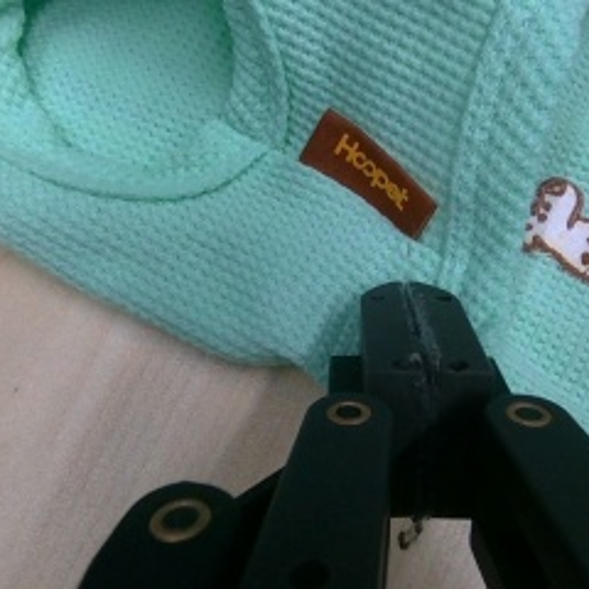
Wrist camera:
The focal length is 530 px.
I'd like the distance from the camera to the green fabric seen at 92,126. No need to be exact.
I'd estimate 10 centimeters.
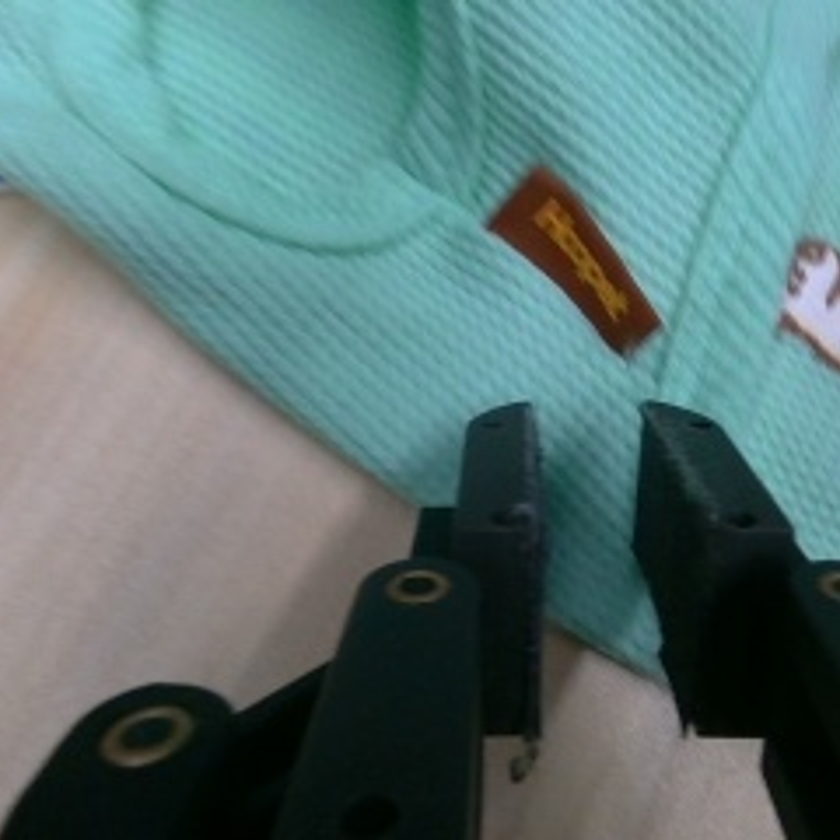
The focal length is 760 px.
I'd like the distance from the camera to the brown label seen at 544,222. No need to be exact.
I'd estimate 10 centimeters.
